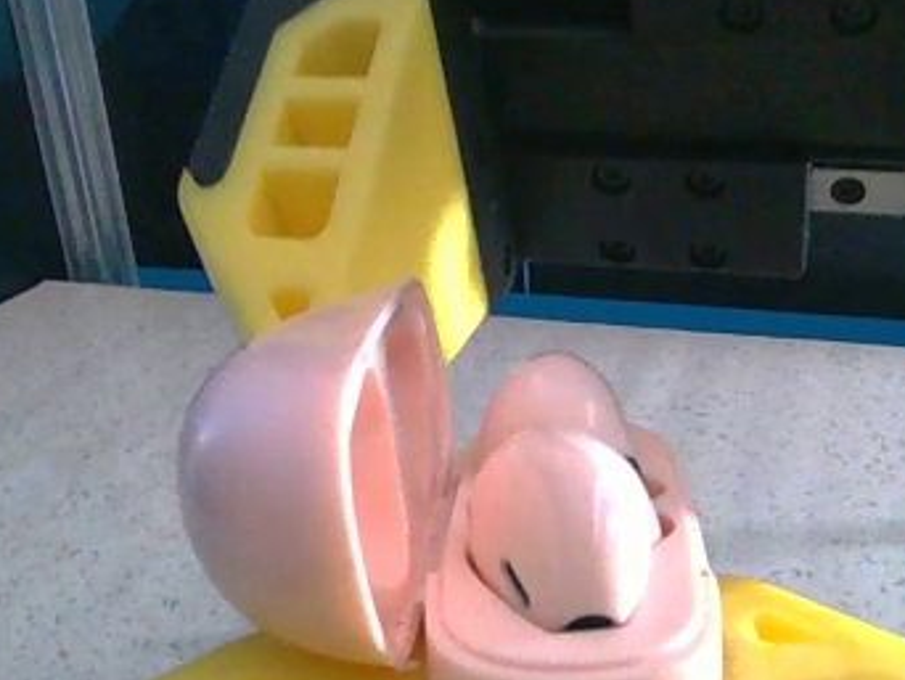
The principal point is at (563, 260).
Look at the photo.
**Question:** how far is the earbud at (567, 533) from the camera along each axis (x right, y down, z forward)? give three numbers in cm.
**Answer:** 0.0, 1.7, 6.6

